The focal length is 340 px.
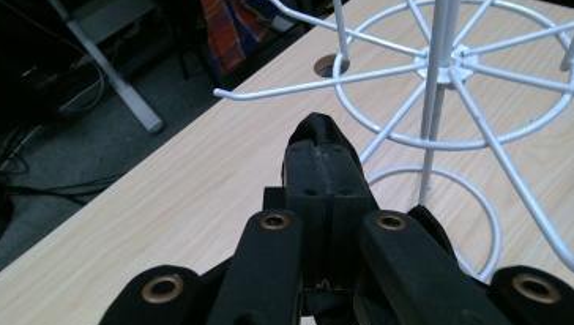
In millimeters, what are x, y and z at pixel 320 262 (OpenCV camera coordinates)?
(9, 27, 91)

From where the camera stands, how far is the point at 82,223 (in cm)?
41.5

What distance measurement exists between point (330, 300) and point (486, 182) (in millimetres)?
292

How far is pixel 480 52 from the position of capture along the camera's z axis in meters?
0.154

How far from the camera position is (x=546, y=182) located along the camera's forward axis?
1.045 feet

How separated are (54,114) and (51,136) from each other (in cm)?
20.3

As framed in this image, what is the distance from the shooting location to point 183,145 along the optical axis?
1.484 feet

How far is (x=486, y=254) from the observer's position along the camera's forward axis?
0.960 feet

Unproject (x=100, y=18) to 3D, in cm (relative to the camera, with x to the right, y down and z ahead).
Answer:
(-75.2, -58.0, 139.0)

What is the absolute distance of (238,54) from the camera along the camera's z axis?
1199 millimetres

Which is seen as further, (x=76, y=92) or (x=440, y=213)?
(x=76, y=92)

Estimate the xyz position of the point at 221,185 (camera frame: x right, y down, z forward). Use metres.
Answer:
(-0.076, 0.027, 0.401)

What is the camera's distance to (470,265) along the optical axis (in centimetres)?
28.8

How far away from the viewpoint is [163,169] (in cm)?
43.7

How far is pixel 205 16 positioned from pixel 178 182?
2.618ft

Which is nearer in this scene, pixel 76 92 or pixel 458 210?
pixel 458 210

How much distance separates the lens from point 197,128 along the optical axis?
0.467 metres

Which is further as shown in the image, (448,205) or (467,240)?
(448,205)

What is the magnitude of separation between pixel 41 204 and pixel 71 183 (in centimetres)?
13.6

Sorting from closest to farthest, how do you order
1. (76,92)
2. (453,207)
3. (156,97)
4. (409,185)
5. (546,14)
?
(453,207) < (409,185) < (546,14) < (156,97) < (76,92)

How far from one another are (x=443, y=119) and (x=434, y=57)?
0.276 metres

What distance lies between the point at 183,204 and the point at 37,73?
175.5 centimetres

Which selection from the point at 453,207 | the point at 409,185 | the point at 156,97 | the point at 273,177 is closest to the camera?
the point at 453,207
